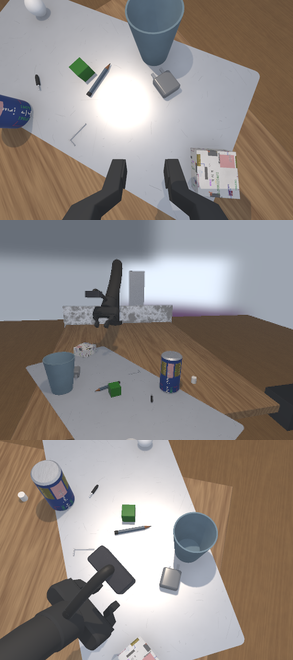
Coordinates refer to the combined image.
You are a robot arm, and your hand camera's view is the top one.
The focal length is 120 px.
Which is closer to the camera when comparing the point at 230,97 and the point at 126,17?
the point at 126,17

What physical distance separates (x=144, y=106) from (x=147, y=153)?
0.099m

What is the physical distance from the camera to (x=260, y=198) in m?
0.227

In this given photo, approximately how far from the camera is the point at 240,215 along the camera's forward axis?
0.224 metres

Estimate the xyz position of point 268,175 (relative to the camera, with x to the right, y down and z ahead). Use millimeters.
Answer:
(231, 123, 233)

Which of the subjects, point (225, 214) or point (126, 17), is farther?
point (225, 214)

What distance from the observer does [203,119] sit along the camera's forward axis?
0.852ft

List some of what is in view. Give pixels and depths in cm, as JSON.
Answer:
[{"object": "plug", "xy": [165, 83], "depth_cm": 25.3}, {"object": "hex key", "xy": [75, 134], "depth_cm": 26.8}, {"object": "cup", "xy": [154, 22], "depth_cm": 25.1}, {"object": "block", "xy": [81, 69], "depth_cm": 26.4}, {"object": "pencil", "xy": [98, 80], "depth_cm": 28.2}, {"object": "box", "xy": [214, 173], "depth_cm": 20.5}]

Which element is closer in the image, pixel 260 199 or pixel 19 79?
pixel 260 199

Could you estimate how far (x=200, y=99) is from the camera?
268mm

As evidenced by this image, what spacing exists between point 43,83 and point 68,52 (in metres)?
0.097

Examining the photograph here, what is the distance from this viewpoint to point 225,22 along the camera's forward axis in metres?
1.325

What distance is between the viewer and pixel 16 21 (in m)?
0.342

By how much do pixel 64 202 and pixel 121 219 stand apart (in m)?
0.120

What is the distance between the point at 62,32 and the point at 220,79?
0.412 metres

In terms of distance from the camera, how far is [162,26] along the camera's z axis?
25.4 centimetres

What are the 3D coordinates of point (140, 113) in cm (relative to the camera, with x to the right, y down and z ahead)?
(-1.4, 0.8, 27.1)

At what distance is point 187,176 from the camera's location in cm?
24.1
